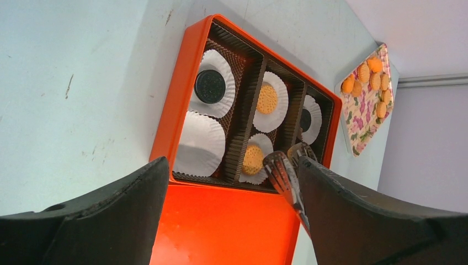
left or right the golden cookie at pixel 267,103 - right
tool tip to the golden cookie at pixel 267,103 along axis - 20.4 centimetres
